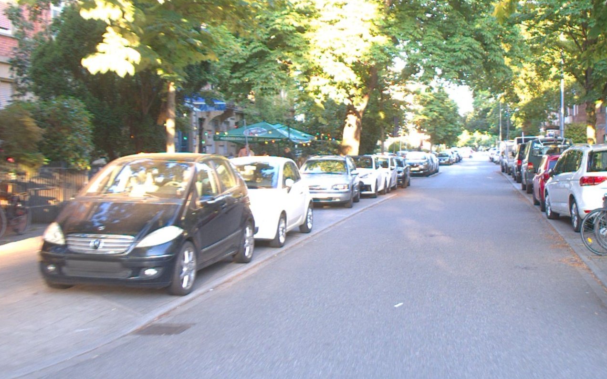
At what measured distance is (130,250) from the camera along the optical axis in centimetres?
867

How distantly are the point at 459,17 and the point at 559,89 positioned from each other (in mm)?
23090

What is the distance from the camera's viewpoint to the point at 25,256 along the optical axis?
11.5m

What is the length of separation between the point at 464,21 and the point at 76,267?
2598 cm

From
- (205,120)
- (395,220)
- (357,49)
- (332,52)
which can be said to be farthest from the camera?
(205,120)

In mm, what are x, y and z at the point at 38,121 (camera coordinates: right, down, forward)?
(-5742, -1416, 16758)

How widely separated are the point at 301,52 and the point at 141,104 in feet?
31.7

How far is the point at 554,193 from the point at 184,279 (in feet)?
35.9

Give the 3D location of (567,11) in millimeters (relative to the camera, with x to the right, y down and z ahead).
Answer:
(7718, -4964, 22219)

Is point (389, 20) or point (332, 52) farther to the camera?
point (389, 20)

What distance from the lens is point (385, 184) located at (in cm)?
3020

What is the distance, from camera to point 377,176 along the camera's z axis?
90.9ft

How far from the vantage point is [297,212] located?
14.4 m

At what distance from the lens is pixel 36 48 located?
78.2 feet

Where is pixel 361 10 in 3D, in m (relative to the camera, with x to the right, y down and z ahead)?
(2.30, -6.75, 30.15)

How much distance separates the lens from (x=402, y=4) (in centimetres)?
3647

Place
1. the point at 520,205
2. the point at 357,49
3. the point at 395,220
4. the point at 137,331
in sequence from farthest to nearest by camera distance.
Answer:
the point at 357,49 > the point at 520,205 > the point at 395,220 > the point at 137,331

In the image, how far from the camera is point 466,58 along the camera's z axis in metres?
33.4

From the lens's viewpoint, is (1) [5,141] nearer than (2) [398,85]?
Yes

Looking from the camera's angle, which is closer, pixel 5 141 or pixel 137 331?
pixel 137 331

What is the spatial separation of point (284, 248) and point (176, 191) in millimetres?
3777

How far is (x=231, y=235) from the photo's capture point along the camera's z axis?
1086 cm

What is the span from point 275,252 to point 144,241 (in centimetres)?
391
